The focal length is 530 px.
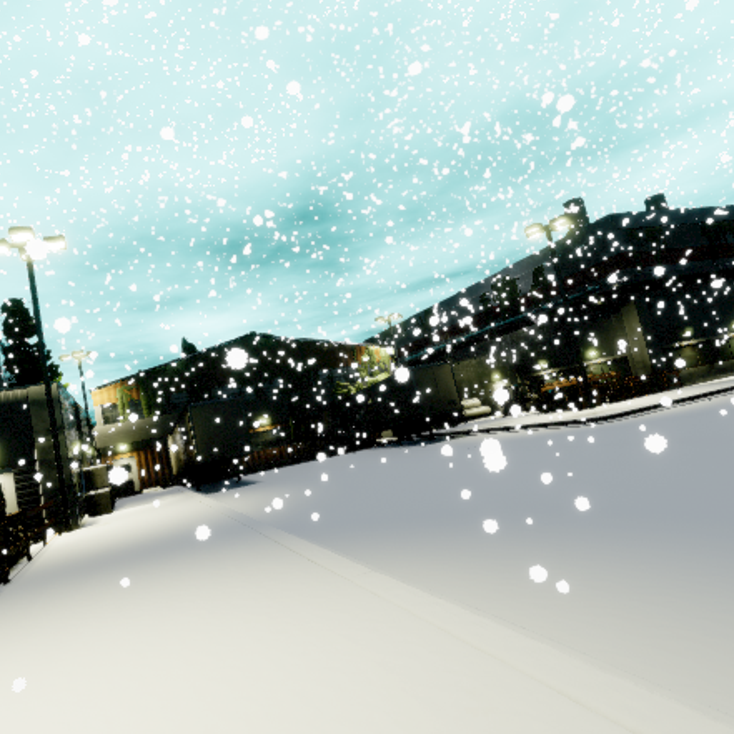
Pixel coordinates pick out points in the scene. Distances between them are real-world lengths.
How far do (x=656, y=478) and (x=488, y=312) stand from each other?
118 feet

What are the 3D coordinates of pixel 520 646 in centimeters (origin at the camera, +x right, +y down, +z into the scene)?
(103, 194, 382)

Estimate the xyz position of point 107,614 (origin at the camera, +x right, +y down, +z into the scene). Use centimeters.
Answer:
(-328, 312, 628)

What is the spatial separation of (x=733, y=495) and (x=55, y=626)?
30.6 feet

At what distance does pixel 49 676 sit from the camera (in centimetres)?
460

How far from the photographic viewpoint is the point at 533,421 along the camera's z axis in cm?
2735

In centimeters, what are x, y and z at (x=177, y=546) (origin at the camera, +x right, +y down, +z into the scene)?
(-383, 361, 1019)

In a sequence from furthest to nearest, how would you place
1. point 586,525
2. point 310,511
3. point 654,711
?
1. point 310,511
2. point 586,525
3. point 654,711

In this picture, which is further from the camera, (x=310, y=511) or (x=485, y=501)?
(x=310, y=511)

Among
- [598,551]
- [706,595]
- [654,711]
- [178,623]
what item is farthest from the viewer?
[598,551]

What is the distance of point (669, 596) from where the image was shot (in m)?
5.05

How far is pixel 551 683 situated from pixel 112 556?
9674 mm

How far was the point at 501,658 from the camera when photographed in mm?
3734

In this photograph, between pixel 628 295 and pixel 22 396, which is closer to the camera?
pixel 22 396

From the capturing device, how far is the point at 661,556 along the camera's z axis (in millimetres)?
6122

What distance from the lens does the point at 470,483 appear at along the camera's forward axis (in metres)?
13.4

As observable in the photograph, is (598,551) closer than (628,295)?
Yes

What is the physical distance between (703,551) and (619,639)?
234 centimetres

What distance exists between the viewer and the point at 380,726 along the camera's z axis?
313 centimetres

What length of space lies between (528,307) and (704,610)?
38.4 metres

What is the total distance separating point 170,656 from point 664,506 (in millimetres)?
7020

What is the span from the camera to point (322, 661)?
4.10 meters

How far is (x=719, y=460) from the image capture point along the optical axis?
10997 millimetres
